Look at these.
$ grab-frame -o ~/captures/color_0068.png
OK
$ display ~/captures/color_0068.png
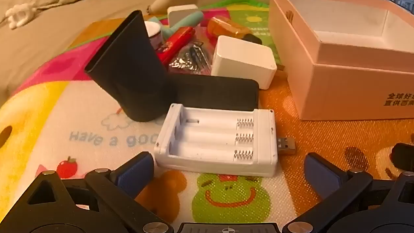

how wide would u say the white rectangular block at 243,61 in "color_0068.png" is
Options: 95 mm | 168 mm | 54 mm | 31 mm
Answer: 54 mm
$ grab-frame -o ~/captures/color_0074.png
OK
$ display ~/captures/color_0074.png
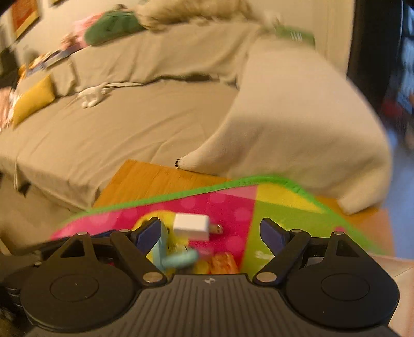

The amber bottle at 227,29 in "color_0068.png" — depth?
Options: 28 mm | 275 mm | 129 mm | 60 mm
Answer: 275 mm
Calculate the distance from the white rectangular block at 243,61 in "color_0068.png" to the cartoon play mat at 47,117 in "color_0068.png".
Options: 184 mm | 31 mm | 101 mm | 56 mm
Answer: 184 mm
